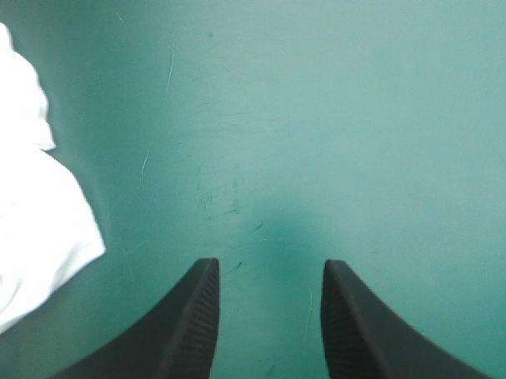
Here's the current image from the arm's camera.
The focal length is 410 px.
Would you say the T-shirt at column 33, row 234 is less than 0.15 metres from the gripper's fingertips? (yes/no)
No
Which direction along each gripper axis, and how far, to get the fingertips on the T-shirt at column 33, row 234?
0.168 metres to the left / 0.068 metres down / 0.161 metres forward
